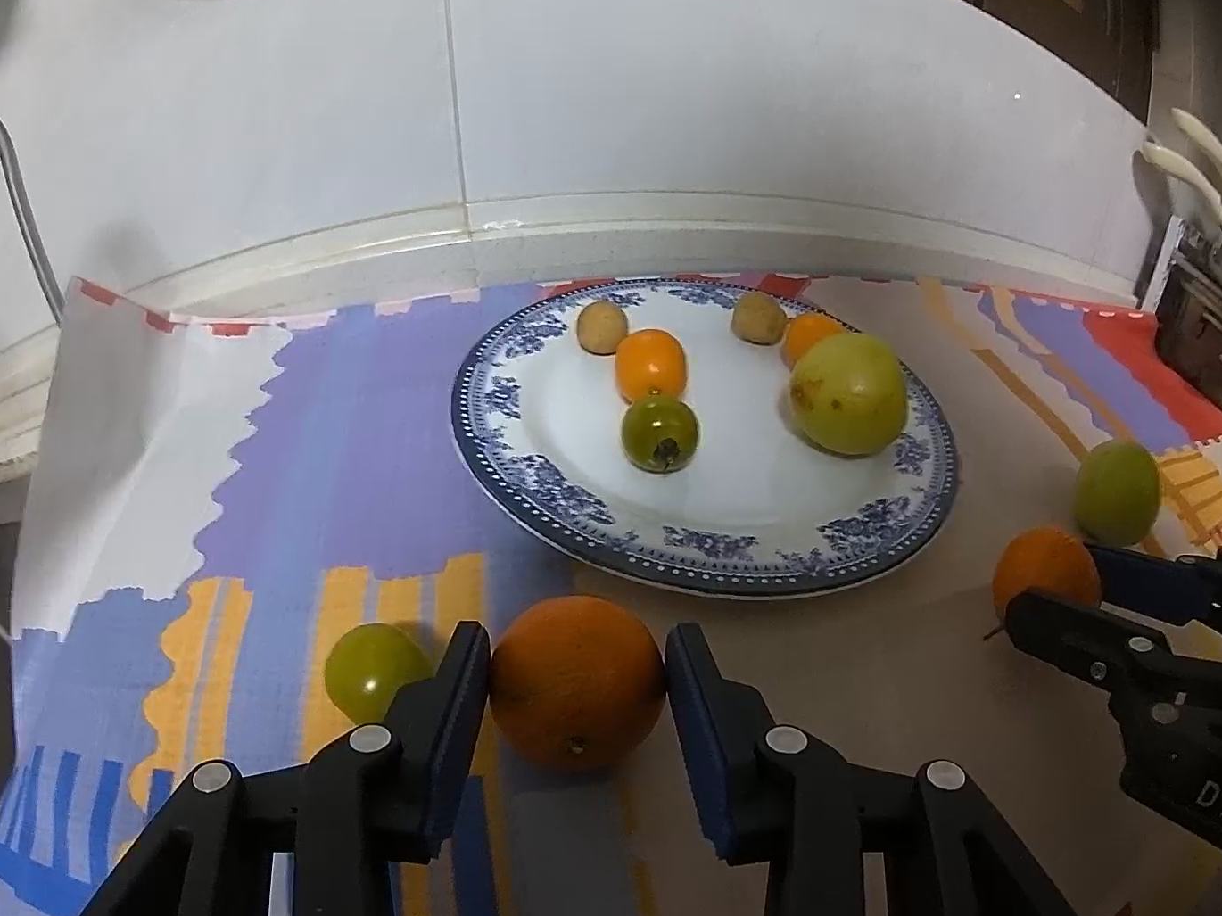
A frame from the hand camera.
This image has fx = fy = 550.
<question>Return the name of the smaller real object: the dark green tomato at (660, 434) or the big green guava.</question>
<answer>the dark green tomato</answer>
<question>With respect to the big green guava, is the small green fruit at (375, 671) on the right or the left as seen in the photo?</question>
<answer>left</answer>
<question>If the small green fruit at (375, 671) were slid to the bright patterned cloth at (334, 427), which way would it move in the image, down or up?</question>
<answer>up</answer>
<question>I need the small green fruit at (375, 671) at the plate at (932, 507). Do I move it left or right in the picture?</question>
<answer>right</answer>
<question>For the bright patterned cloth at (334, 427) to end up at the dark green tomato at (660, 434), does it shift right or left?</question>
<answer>right</answer>
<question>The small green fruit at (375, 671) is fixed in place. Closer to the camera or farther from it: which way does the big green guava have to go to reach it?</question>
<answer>closer</answer>
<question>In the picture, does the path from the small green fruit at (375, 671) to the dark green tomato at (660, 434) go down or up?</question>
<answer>up</answer>
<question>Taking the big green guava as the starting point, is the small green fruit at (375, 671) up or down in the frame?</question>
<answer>down</answer>
